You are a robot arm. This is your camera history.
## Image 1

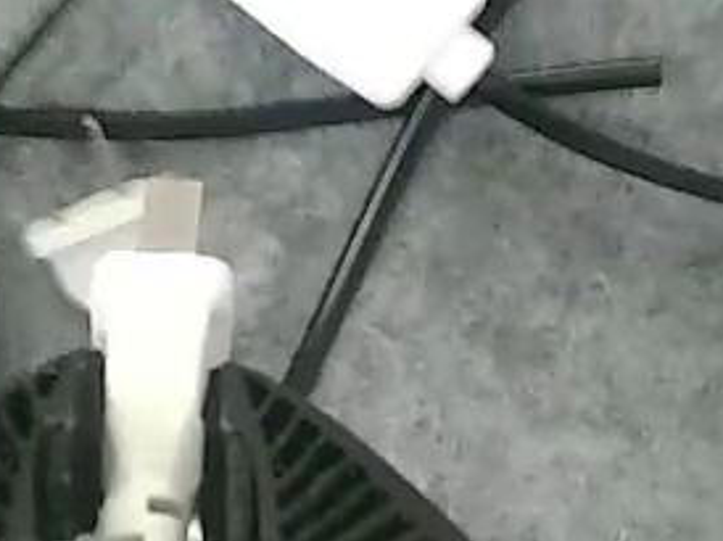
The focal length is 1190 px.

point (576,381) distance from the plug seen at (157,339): 13.1 centimetres
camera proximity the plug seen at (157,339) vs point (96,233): the plug seen at (157,339)
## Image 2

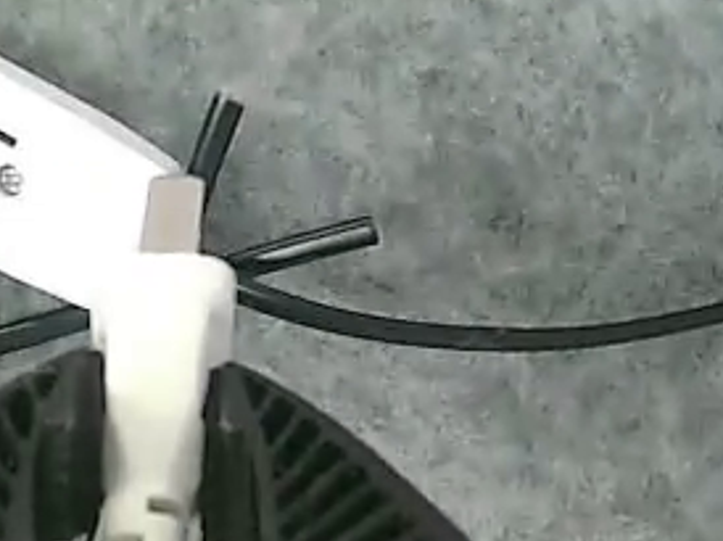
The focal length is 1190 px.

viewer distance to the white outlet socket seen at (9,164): 19.3 centimetres
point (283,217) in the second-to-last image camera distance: 22.2 centimetres
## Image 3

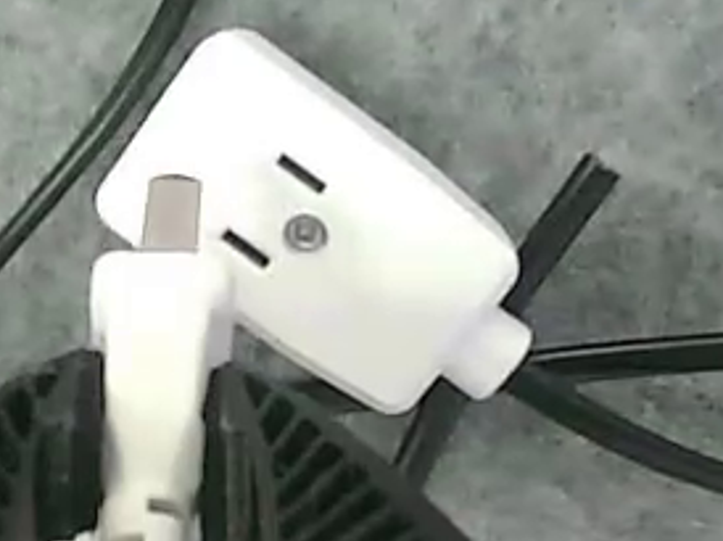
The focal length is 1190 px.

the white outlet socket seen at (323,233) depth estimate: 14.9 centimetres
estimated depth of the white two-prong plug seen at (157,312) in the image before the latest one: 12.1 centimetres
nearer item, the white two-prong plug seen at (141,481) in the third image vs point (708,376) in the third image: the white two-prong plug seen at (141,481) in the third image
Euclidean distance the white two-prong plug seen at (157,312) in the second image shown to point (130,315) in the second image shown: 0.3 centimetres
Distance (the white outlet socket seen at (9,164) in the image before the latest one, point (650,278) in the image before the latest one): 12.0 centimetres
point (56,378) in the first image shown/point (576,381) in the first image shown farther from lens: point (576,381) in the first image shown
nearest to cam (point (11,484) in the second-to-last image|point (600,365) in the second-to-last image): point (11,484) in the second-to-last image
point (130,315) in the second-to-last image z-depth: 12.1 centimetres
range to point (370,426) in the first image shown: 23.1 centimetres
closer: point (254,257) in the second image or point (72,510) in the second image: point (72,510) in the second image
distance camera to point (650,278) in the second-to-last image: 23.0 centimetres
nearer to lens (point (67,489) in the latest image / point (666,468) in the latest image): point (67,489) in the latest image
